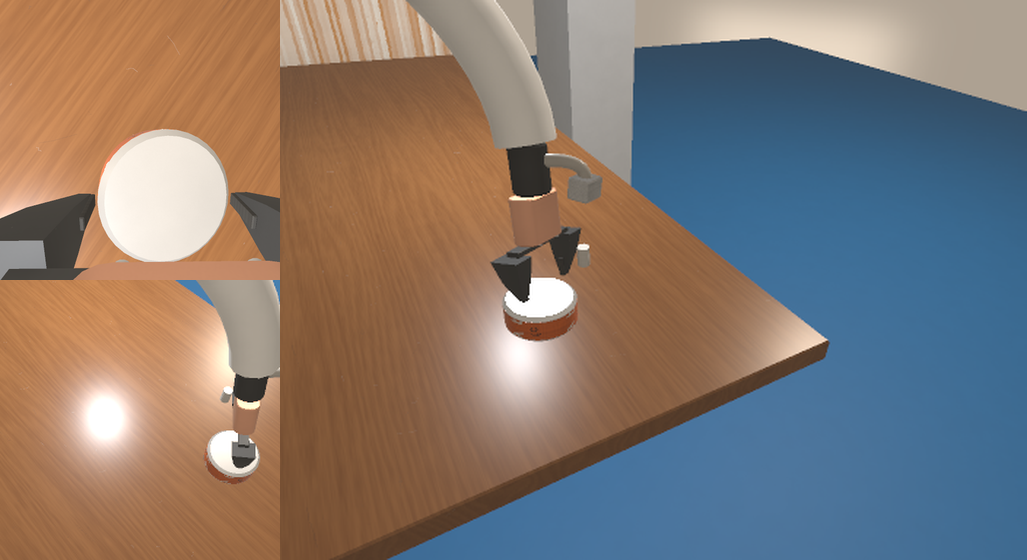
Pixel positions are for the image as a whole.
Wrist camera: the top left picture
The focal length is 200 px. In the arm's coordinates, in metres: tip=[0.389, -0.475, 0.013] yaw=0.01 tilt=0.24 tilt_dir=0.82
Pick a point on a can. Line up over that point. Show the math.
Can: pixel (162, 195)
Spot straight below the gripper: (157, 193)
Offset right in the picture ~ 0.003 m
Offset up in the picture ~ -0.002 m
Picture right, in the arm's axes = (cos(yaw), sin(yaw)) = (cos(0.01), sin(0.01)) = (1.000, 0.010)
Picture up, in the arm's axes = (-sin(yaw), cos(yaw)) = (-0.010, 1.000)
Move = offset right * picture right + offset up * picture up = 0.003 * (1.000, 0.010) + (-0.002) * (-0.010, 1.000) = (0.003, -0.002) m
New position = tip + move = (0.389, -0.475) + (0.003, -0.002) = (0.392, -0.477) m
Distance to move = sqrt(0.003**2 + (-0.002)**2) = 0.004 m
Lined up before the move (within 0.02 m)? 0.004 < 0.02, so yes
